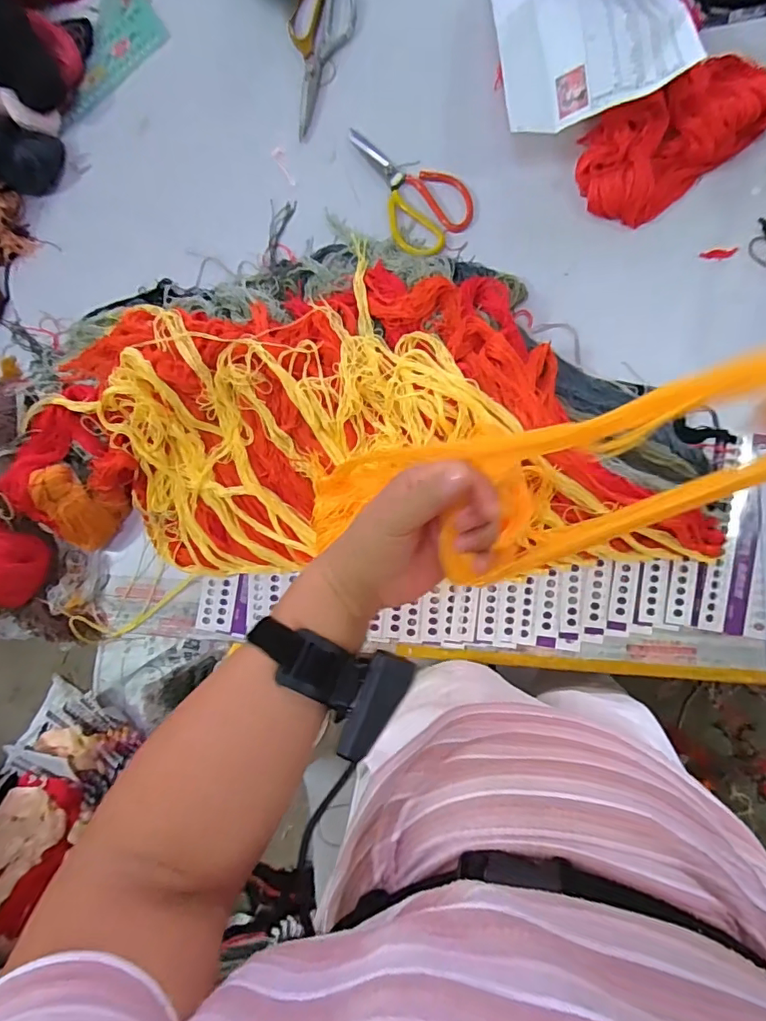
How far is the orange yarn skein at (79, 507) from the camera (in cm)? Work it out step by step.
Opposite edges: (28, 481), (121, 529)
Physical size ≈ 14.0 cm
Size in pixels = √((121 - 28)² + (529 - 481)²) = 105 px
Focal length ≈ 520 px
Distance from the camera = focal length · physical size / size in pixels = 520 · 14.0 / 105 = 69.3 cm
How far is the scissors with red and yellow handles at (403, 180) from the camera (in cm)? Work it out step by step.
Opposite edges: (350, 142), (473, 199)
Physical size ≈ 17.9 cm
Size in pixels = √((473 - 350)² + (199 - 142)²) = 136 px
Distance from the camera = focal length · physical size / size in pixels = 520 · 17.9 / 136 = 68.4 cm
